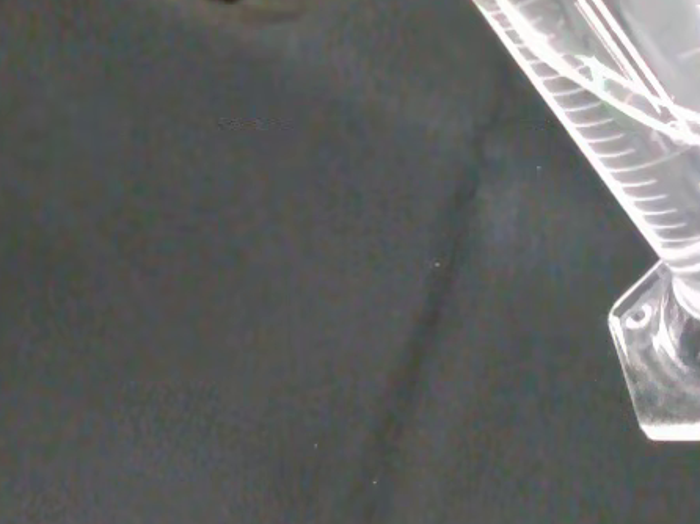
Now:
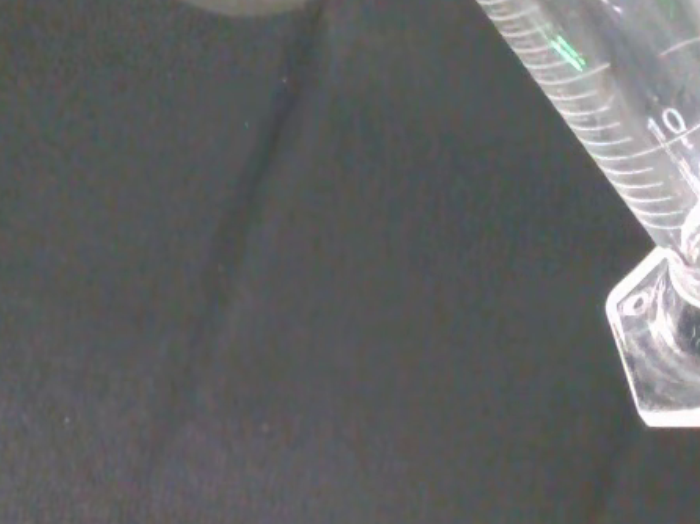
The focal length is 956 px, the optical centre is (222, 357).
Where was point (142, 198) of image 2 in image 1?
[272, 399]
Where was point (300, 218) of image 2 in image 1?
[473, 422]
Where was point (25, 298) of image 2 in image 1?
[136, 518]
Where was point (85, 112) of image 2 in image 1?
[203, 306]
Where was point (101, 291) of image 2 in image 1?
[227, 509]
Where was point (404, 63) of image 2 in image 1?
[587, 240]
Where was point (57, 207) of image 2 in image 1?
[172, 411]
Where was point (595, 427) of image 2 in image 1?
out of view
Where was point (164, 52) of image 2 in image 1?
[291, 240]
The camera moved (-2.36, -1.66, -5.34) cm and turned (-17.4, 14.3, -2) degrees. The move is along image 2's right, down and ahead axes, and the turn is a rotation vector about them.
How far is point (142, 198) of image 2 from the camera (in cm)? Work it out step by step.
Same point in image 1: (272, 399)
Lens distortion: small
With the camera's turn undone = (272, 399) rotated by (17.4, -14.3, 2) degrees = (30, 97)
Disparity in x = 30 - 142 = -112 px
Pixels from centre = 30 - 222 = -192 px
Depth = (focal length * move right - pixels from centre * move ahead) / disparity = (956 * (-2.36) - (-192) * (-5.34)) / (-112) = (-2256.16 - 1025.28) / (-112) = -3281.44 / (-112) = 29.3 cm
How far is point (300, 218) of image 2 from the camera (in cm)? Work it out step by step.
Same point in image 1: (473, 422)
Lens distortion: small
With the camera's turn undone = (473, 422) rotated by (17.4, -14.3, 2) degrees = (233, 133)
Disparity in y = 133 - 218 = -85 px
Pixels from centre = 133 - 357 = -224 px
Depth = (focal length * move down - pixels from centre * move ahead) / disparity = (956 * (-1.66) - (-224) * (-5.34)) / (-85) = (-1586.96 - 1196.16) / (-85) = -2783.12 / (-85) = 32.7 cm
